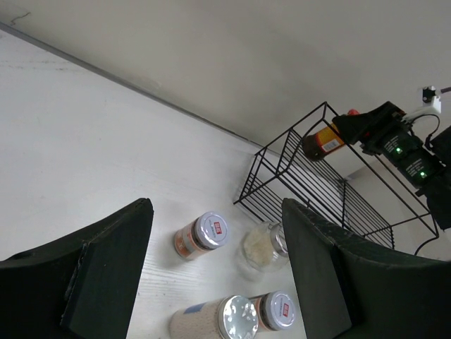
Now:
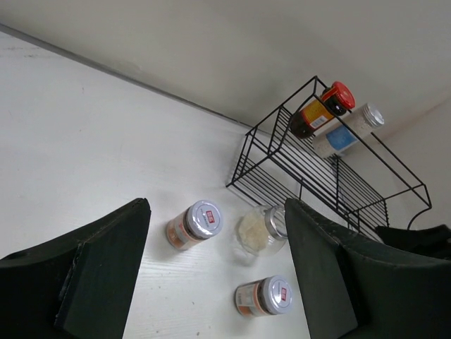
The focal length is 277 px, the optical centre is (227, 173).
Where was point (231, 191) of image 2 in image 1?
[238, 208]
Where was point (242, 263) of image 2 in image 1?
[246, 277]
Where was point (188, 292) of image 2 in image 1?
[191, 302]
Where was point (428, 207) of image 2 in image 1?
[435, 236]
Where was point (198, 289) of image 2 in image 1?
[201, 300]
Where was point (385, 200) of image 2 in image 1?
[391, 227]
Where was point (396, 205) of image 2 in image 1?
[403, 232]
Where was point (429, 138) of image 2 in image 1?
hidden
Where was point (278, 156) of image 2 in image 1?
[286, 176]
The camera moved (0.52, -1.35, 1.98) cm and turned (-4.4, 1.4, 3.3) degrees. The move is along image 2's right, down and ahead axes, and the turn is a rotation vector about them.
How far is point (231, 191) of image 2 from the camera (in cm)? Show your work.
In image 1: (238, 208)
Lens distortion: small
With the camera's turn undone = (238, 208) rotated by (4.4, -1.4, -3.3) degrees = (233, 186)
Disparity in y = 186 - 191 = -5 px, too small to triangulate
Depth ≈ 63.0 cm
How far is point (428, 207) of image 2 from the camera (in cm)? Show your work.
In image 1: (435, 236)
Lens distortion: small
With the camera's turn undone = (435, 236) rotated by (4.4, -1.4, -3.3) degrees = (425, 202)
Disparity in y = 202 - 207 = -5 px, too small to triangulate
Depth ≈ 78.0 cm
